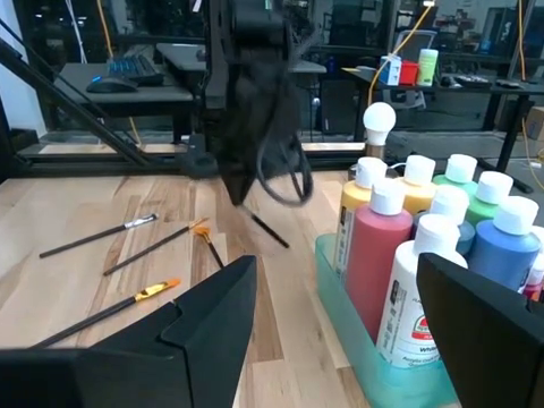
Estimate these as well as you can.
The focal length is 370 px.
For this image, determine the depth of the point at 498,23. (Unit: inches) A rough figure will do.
Estimated at 127in.
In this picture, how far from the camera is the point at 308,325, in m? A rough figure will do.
Estimated at 0.38m.
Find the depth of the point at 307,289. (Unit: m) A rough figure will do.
Its depth is about 0.43m.
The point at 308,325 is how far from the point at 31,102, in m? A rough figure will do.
Close to 3.15m.
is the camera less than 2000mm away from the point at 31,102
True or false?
false
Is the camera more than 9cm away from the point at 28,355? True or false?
false
